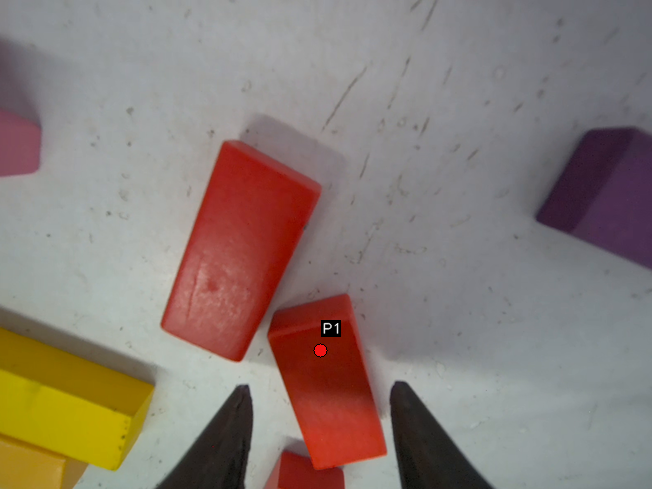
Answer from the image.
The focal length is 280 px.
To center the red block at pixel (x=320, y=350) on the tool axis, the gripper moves 0cm to the left and 2cm up.
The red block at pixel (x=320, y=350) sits 9cm from the camera.
